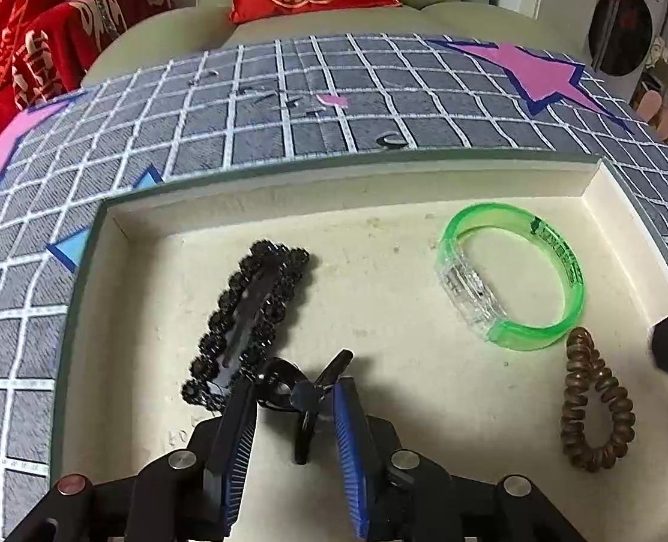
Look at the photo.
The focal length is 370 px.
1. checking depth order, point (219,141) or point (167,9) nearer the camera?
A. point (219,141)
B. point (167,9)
A
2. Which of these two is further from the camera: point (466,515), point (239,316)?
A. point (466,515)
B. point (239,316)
B
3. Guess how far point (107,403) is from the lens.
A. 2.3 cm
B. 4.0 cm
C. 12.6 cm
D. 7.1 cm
C
